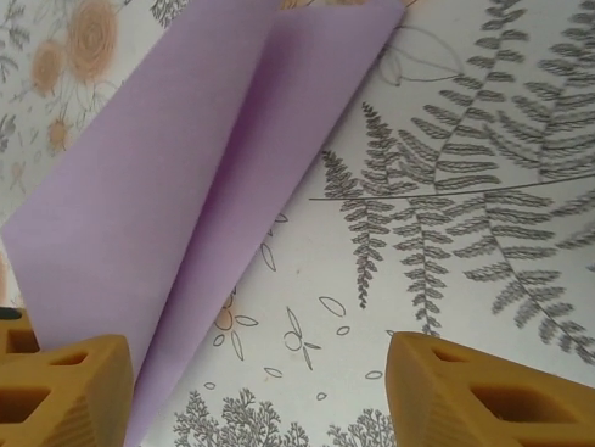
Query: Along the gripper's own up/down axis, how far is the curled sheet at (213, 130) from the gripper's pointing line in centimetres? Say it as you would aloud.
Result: Three centimetres up
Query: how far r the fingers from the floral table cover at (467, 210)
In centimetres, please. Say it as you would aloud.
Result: Seven centimetres
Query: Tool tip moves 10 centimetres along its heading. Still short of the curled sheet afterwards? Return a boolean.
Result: False
